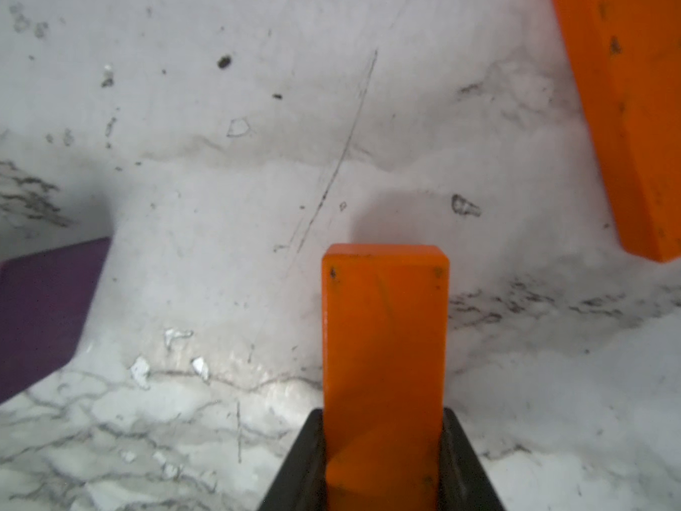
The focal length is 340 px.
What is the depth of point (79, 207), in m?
0.094
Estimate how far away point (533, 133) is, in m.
0.090
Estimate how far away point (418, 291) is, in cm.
7.5
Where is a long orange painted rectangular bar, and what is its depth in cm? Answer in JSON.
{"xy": [385, 284], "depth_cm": 7.4}
